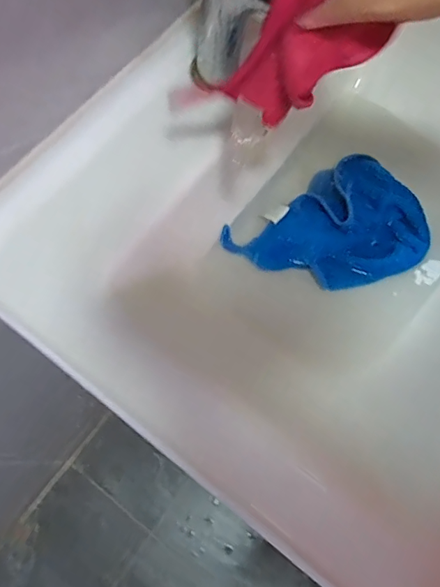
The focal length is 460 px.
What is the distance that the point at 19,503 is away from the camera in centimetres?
106.2

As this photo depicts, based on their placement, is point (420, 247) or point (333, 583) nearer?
point (333, 583)

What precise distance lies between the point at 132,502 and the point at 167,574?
0.168m

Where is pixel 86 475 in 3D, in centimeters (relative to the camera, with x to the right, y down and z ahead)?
(-30.7, 41.9, 109.0)

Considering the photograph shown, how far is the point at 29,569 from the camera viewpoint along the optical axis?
3.411 ft

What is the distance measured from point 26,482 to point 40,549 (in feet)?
0.508

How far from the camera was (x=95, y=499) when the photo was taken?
107.8 centimetres

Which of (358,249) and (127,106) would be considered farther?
(358,249)

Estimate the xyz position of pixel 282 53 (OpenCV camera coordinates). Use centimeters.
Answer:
(4.3, -16.5, 31.1)

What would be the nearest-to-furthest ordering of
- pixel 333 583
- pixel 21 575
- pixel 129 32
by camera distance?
pixel 333 583 → pixel 129 32 → pixel 21 575

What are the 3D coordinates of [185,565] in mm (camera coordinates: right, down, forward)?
(-75, 604, 1053)

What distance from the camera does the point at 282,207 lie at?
1.691 ft

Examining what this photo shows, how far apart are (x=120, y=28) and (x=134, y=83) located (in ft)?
0.149

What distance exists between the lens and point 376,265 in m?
0.491

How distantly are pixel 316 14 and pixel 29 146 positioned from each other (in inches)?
9.79

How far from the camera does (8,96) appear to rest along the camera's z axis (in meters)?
0.335

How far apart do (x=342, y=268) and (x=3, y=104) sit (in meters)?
0.347

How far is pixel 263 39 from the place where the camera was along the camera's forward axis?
0.306 meters

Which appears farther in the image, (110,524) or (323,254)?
(110,524)

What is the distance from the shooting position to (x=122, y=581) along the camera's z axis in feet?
3.437

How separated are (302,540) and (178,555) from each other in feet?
2.844

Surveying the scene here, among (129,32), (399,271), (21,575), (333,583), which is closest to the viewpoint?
(333,583)

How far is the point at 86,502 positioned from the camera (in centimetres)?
107.9
